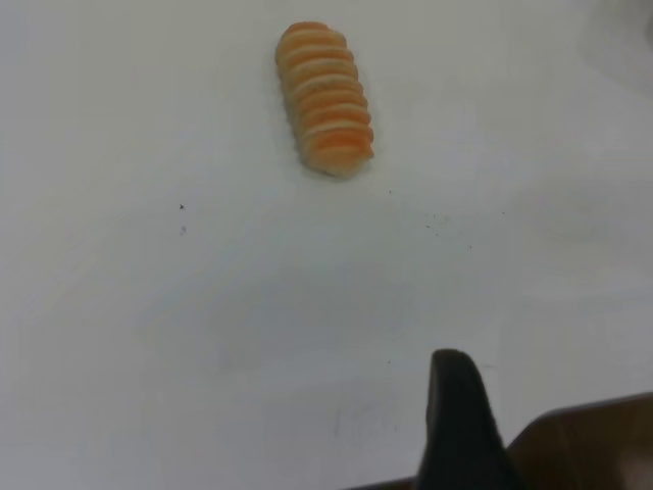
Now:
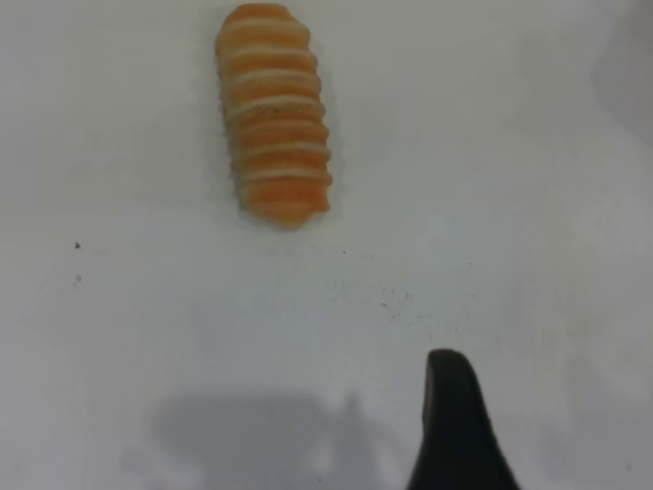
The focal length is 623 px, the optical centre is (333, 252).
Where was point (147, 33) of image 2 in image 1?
[225, 66]
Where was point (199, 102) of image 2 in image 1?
[267, 106]
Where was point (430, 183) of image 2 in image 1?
[450, 140]
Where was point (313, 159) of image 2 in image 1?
[357, 116]
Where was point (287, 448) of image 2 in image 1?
[359, 330]
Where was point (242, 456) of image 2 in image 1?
[325, 338]
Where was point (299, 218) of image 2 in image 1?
[349, 162]
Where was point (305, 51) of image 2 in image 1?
[343, 48]
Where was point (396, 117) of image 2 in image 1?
[418, 99]
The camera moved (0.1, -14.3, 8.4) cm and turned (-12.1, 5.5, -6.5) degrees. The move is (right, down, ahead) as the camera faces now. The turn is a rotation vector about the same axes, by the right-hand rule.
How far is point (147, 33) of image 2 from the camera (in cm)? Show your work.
Same point in image 1: (225, 66)
Lens distortion: small
With the camera's turn undone = (225, 66) rotated by (12.1, -5.5, 6.5) degrees = (181, -112)
Shift in y = -112 - 33 = -145 px
Pixels from centre = -112 - 252 = -364 px
Depth = (focal length · move down - pixels from centre · move ahead) / shift = (623 · (-14.3) - (-364) · 8.4) / (-145) = (-8908.9 - (-3057.6)) / (-145) = -5851.3 / (-145) = 40.4 cm
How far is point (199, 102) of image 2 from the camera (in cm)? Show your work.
Same point in image 1: (267, 106)
Lens distortion: small
With the camera's turn undone = (267, 106) rotated by (12.1, -5.5, 6.5) degrees = (225, -57)
Shift in y = -57 - 102 = -159 px
Pixels from centre = -57 - 252 = -309 px
Depth = (focal length · move down - pixels from centre · move ahead) / shift = (623 · (-14.3) - (-309) · 8.4) / (-159) = (-8908.9 - (-2595.6)) / (-159) = -6313.3 / (-159) = 39.7 cm
